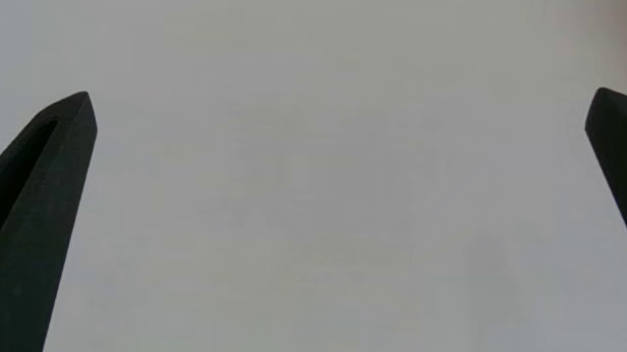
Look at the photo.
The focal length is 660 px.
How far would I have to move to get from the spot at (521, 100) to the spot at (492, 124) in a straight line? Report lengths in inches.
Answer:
1.3 inches.
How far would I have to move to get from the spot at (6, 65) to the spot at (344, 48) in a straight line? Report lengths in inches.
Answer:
8.6 inches.
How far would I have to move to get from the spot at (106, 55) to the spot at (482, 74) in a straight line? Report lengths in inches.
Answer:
9.7 inches.
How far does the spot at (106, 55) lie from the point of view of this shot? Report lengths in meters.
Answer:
0.421 meters.
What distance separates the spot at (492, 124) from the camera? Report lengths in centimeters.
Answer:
39.9 centimeters.
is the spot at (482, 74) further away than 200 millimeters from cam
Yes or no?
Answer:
Yes.
